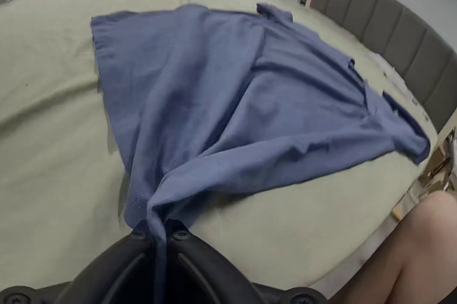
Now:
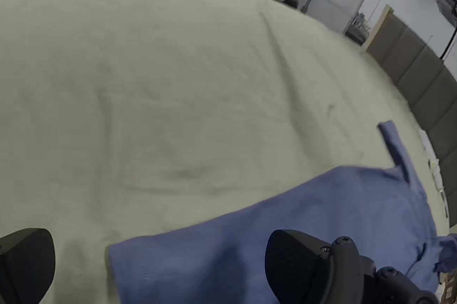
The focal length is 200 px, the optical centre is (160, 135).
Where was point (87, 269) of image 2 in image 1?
[55, 71]
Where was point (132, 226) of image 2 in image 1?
[75, 58]
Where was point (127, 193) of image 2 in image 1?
[75, 52]
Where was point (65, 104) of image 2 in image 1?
[50, 41]
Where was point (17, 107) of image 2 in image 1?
[26, 47]
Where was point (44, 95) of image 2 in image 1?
[39, 41]
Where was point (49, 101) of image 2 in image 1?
[42, 42]
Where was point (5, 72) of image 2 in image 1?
[15, 42]
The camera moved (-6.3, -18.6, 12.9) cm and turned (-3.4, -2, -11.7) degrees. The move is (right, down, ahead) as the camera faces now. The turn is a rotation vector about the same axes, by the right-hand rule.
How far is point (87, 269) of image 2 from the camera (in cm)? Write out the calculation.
In image 1: (55, 71)
Lens distortion: too large to triangulate
Depth ≈ 8.5 cm
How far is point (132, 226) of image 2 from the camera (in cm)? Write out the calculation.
In image 1: (75, 58)
Lens distortion: too large to triangulate
Depth ≈ 10.3 cm
